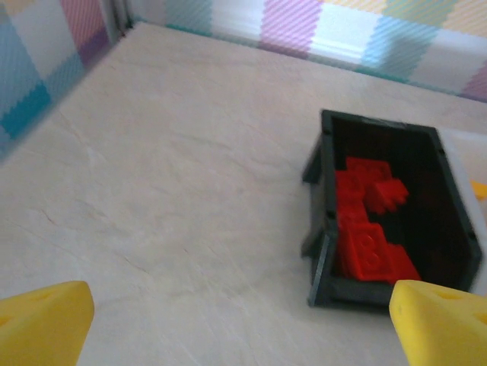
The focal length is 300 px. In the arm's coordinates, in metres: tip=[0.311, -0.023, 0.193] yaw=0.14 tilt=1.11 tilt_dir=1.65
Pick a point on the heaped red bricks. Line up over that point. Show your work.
Heaped red bricks: at (373, 229)
Spot straight below the gripper: below the picture
Error right in the picture ≈ 0.133 m
Error up in the picture ≈ 0.098 m
Picture right, in the arm's axes = (cos(yaw), sin(yaw)) = (cos(0.14), sin(0.14)) = (0.990, 0.140)
Picture up, in the arm's axes = (-sin(yaw), cos(yaw)) = (-0.140, 0.990)
Move = error right * picture right + error up * picture up = 0.133 * (0.990, 0.140) + 0.098 * (-0.140, 0.990) = (0.118, 0.116) m
Target = tip + move = (0.311, -0.023) + (0.118, 0.116) = (0.429, 0.093) m
Length of the move = sqrt(0.118^2 + 0.116^2) = 0.165 m
Already lined up (within 0.02 m)? 0.165 >= 0.02, so no
